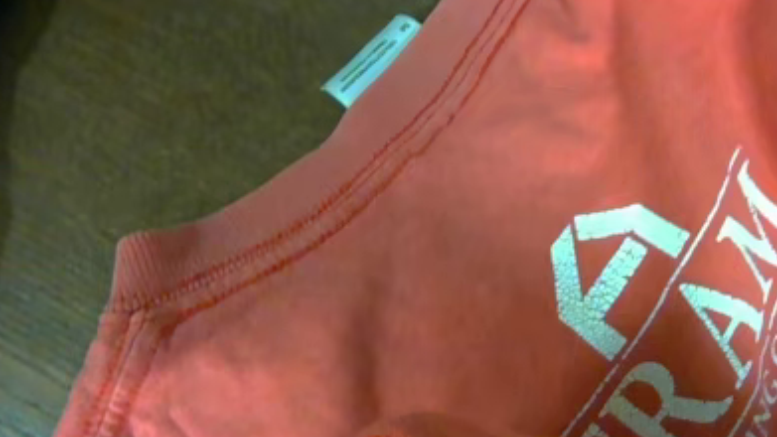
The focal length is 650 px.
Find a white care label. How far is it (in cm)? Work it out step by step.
Location: (356, 76)
Edge pixels: (334, 97), (412, 20)
Size in pixels = √((412 - 334)² + (97 - 20)²) = 110 px
True size ≈ 3.3 cm
Distance from the camera = focal length · true size / size in pixels = 650 · 3.3 / 110 = 19.5 cm
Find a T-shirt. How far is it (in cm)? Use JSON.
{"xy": [652, 275], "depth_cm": 16.1}
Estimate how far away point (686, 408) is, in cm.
15.1
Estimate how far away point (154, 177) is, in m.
0.178
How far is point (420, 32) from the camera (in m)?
0.181
